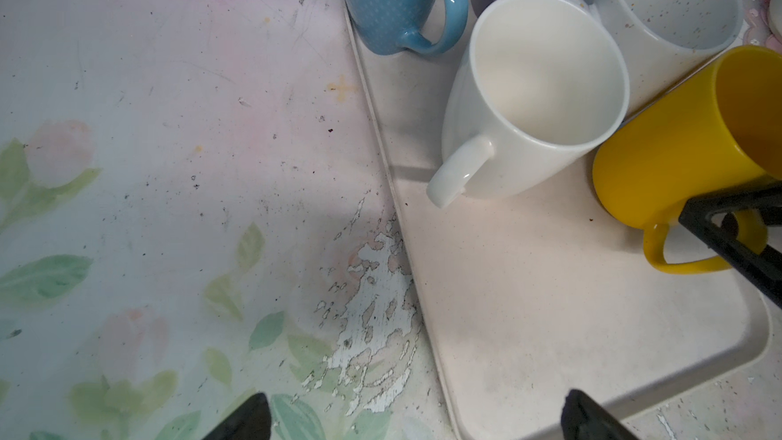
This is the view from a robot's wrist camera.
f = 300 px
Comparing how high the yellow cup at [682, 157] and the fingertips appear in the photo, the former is higher.
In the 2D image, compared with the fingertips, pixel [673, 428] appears lower.
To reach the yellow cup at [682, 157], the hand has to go right.
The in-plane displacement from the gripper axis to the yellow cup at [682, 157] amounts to 15.4 cm right and 4.3 cm up.
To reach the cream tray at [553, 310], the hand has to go right.
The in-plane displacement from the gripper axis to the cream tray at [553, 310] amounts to 10.2 cm right and 6.5 cm down.
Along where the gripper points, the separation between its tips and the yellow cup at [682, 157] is 10.8 cm.
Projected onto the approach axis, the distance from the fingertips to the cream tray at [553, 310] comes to 10.9 cm.
